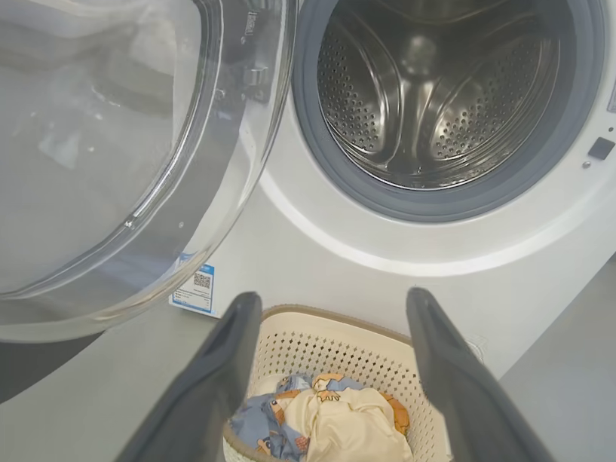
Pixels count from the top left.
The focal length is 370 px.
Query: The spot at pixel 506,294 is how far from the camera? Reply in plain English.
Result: Along the camera's viewing axis, the spot at pixel 506,294 is 49.1 cm out.
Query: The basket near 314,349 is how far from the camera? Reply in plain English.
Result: Along the camera's viewing axis, the basket near 314,349 is 55.8 cm out.
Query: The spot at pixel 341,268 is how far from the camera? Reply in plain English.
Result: Along the camera's viewing axis, the spot at pixel 341,268 is 51.6 cm out.
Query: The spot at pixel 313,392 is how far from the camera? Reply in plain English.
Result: Along the camera's viewing axis, the spot at pixel 313,392 is 49.0 cm out.
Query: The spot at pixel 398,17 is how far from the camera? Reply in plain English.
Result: Along the camera's viewing axis, the spot at pixel 398,17 is 38.0 cm out.
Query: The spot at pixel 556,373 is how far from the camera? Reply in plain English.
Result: Along the camera's viewing axis, the spot at pixel 556,373 is 70.8 cm out.
